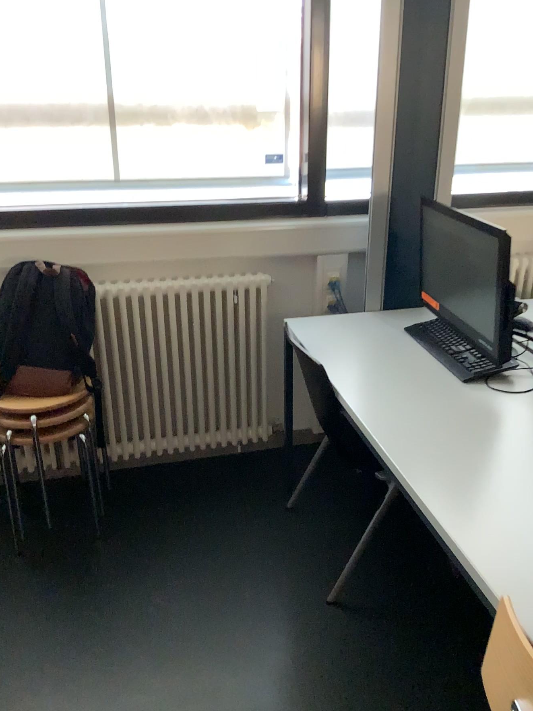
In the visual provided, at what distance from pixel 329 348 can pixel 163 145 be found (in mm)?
1107

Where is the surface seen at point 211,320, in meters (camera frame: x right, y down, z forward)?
(-0.22, -0.14, 2.61)

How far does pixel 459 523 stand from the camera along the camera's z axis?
129cm

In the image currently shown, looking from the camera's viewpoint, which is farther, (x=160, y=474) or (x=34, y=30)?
(x=160, y=474)

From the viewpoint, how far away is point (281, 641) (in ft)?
6.33

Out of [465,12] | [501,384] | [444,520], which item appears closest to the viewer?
[444,520]

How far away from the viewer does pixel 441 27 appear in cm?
217

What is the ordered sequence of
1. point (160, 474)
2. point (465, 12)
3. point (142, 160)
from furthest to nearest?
point (160, 474), point (142, 160), point (465, 12)

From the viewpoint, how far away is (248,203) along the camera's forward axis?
2691 millimetres

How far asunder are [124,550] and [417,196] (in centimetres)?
167

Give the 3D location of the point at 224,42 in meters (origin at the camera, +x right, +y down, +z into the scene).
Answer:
(-0.16, -1.22, 2.50)

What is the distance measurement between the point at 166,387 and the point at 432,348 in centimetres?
110

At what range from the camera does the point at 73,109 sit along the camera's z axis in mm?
2446

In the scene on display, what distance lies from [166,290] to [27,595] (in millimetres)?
1166

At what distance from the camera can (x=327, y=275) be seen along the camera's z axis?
2650 mm

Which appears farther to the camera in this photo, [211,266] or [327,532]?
[211,266]

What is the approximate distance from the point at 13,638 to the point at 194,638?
1.79 feet

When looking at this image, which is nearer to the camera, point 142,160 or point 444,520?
point 444,520

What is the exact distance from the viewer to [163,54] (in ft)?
8.01

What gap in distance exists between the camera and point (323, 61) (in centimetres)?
275

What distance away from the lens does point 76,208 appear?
250 cm

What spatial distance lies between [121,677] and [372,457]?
3.13ft

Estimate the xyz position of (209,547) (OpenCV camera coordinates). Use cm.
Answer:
(-21, 69, 234)
